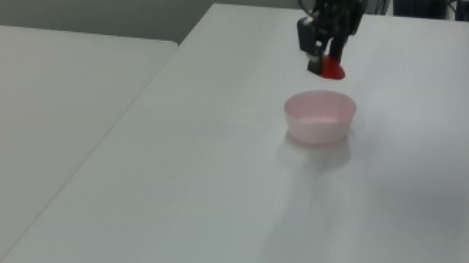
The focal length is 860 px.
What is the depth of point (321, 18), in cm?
128.6
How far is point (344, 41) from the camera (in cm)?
135.6
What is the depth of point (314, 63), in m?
1.345
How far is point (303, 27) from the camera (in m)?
1.287
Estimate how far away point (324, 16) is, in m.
1.284
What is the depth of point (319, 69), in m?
1.353
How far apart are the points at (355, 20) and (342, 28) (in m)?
0.031
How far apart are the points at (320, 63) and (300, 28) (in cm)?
7.8
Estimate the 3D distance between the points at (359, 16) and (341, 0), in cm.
9.7
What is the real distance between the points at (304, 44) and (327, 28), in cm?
4.0
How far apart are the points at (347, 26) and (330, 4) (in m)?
0.065
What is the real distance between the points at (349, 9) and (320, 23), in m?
0.050
